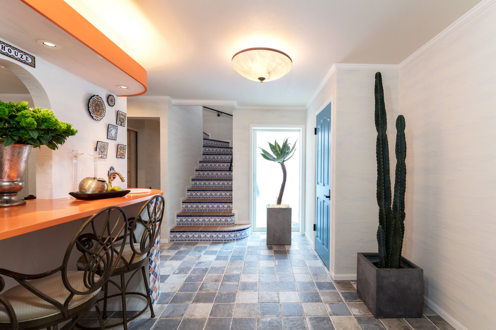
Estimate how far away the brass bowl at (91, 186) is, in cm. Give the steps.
Endpoints: (78, 185), (107, 185)
Actual size ≈ 21.3 cm
Size in pixels = 107 - 78 = 29 px
Focal length ≈ 230 px
Depth = focal length · actual size / size in pixels = 230 · 21.3 / 29 = 168.9 cm
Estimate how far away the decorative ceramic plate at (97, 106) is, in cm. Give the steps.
Endpoints: (96, 94), (96, 120)
Actual size ≈ 24.0 cm
Size in pixels = 120 - 94 = 26 px
Depth = focal length · actual size / size in pixels = 230 · 24.0 / 26 = 212.3 cm
